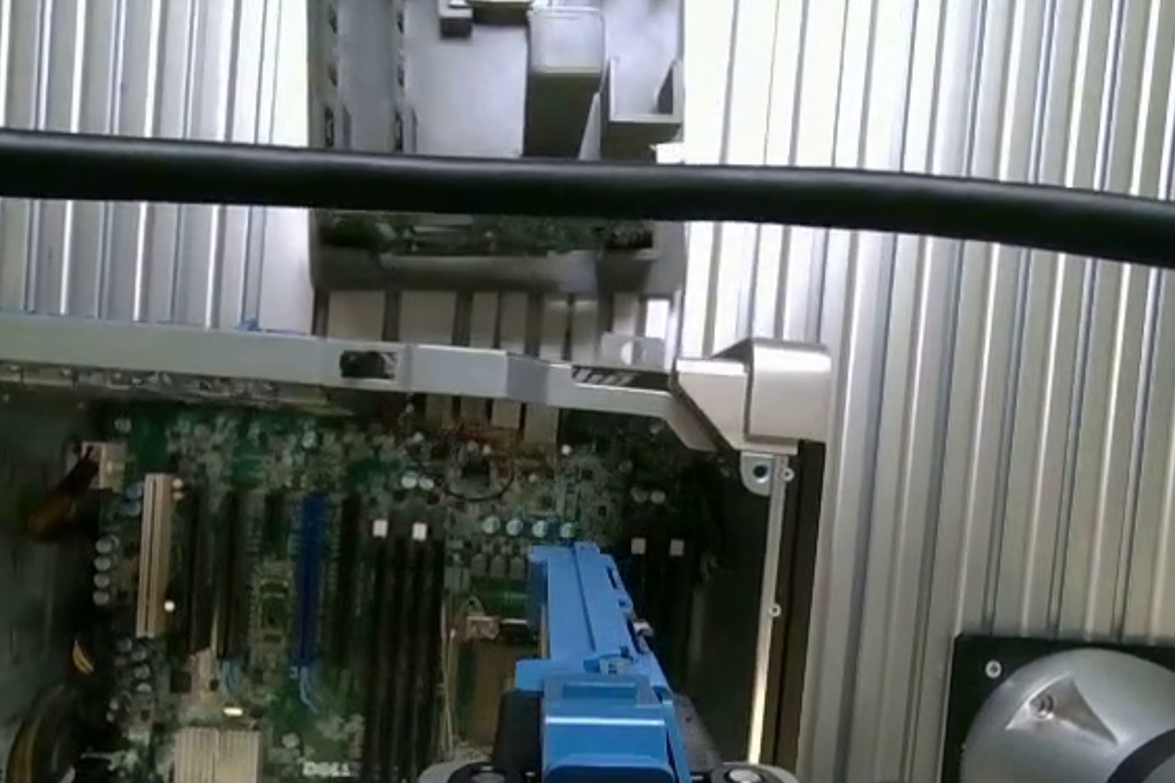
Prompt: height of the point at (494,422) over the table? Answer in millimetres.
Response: 37 millimeters

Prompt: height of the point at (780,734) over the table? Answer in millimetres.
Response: 165 millimeters

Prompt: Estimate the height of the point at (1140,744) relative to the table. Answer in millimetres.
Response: 81 millimeters

